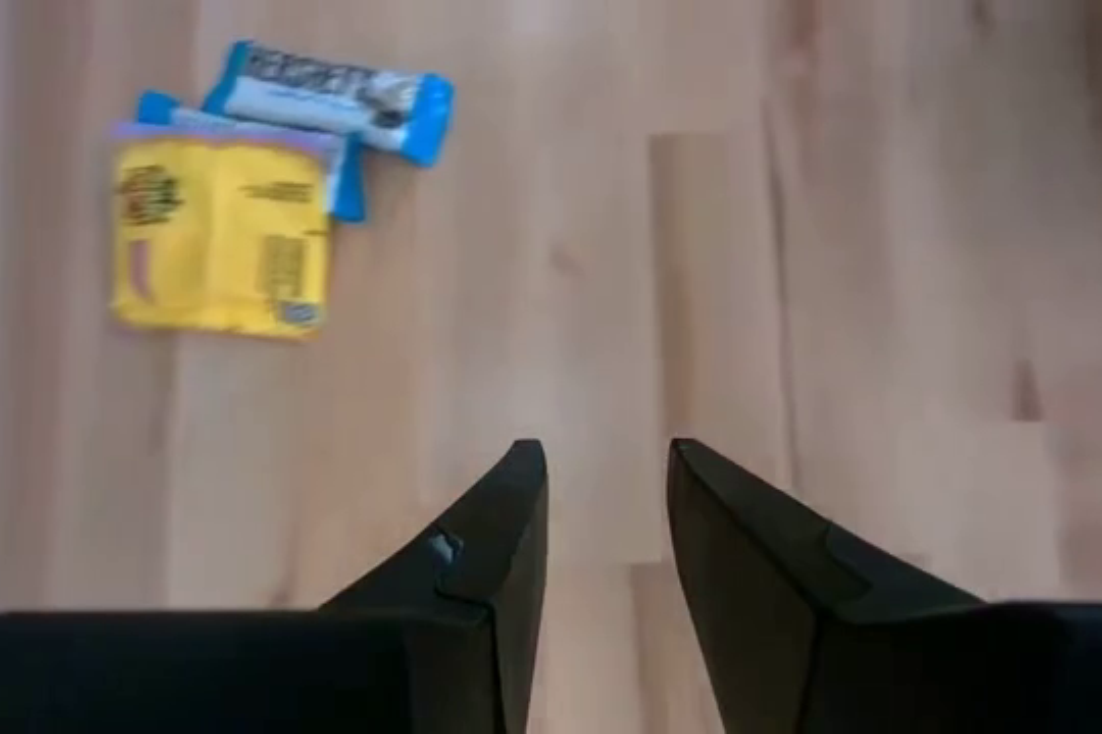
<question>Am I right that the yellow candy packet at x=221, y=192 is wider than 3 centimetres? Yes or no?</question>
<answer>yes</answer>
<question>Distance of the light blue-white candy packet at x=280, y=88 from the lens (cm)? A rough figure will do. Write numbers in words.</question>
<answer>twenty-five centimetres</answer>
<question>please estimate depth for the yellow candy packet at x=221, y=192
(in cm) A rough figure will do. Write numbers in words.</question>
<answer>twenty-four centimetres</answer>
